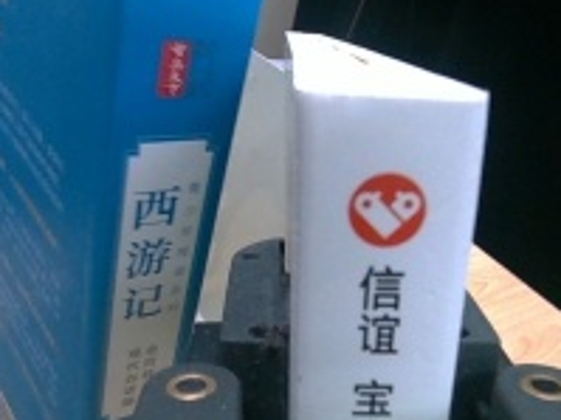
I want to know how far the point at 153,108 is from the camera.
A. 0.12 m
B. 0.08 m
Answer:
A
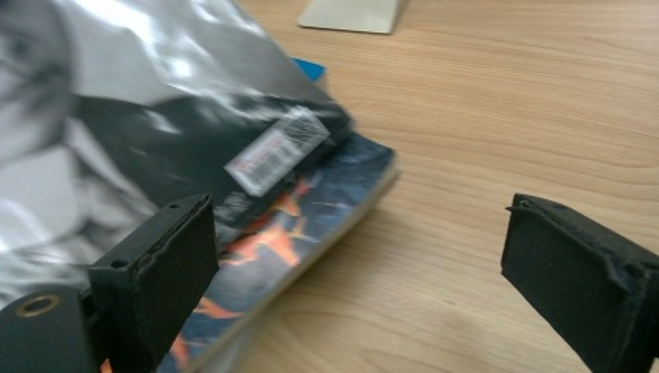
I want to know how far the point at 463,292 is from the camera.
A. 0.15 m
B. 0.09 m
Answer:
A
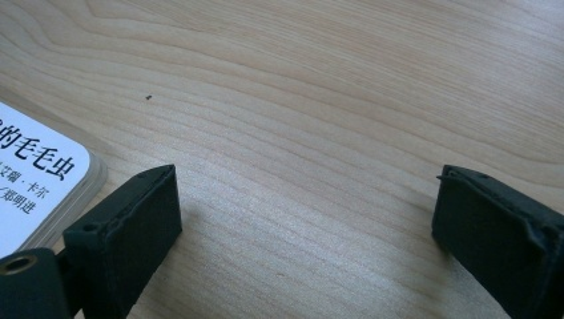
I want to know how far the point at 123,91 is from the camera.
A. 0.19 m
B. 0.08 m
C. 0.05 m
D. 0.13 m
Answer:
D
